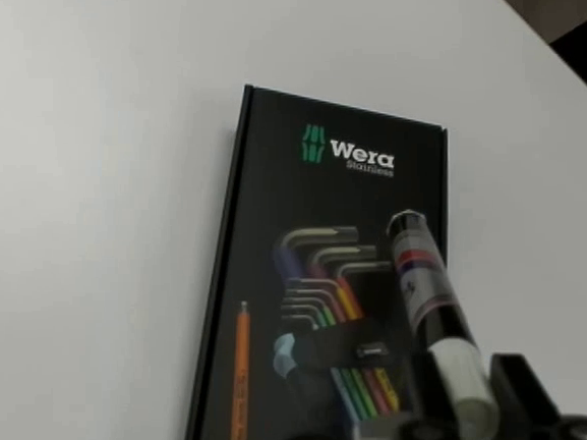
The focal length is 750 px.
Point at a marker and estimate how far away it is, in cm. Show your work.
Location: (439, 328)
Endpoints: (416, 338), (464, 319)
Span in pixels = √((464 − 416)² + (338 − 319)²) = 52 px
Actual span ≈ 1.4 cm
Depth = focal length × actual span / span in pixels = 750 × 1.4 / 52 = 20.2 cm
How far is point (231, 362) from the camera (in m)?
0.279
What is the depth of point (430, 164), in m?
0.341
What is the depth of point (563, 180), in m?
0.400
